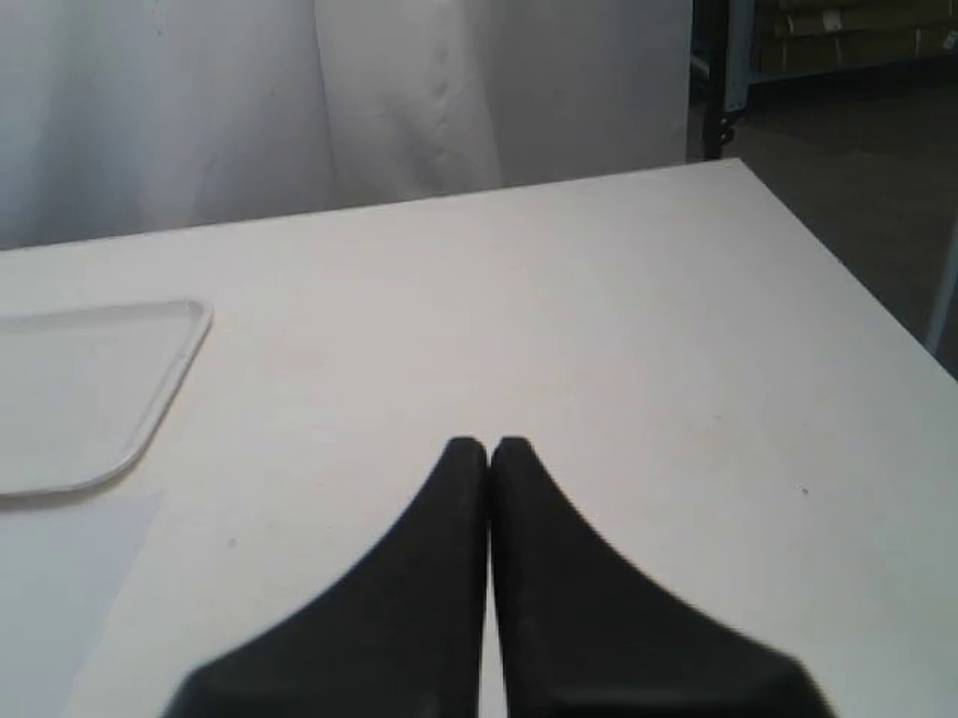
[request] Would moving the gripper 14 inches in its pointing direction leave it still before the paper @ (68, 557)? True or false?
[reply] False.
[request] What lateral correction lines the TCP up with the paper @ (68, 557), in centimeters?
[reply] left by 20.2
